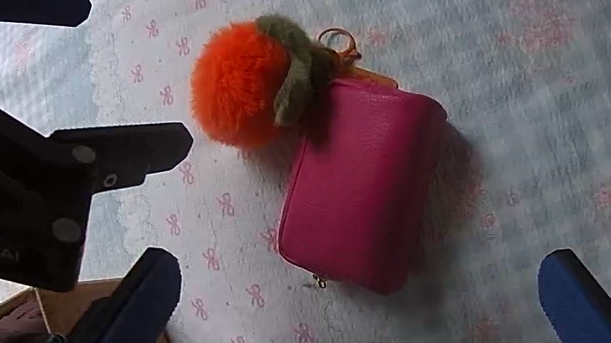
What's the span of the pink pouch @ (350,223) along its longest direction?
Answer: 9.7 centimetres
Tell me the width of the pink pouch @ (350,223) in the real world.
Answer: 6.9 centimetres
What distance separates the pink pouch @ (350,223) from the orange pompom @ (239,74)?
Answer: 9.3 centimetres
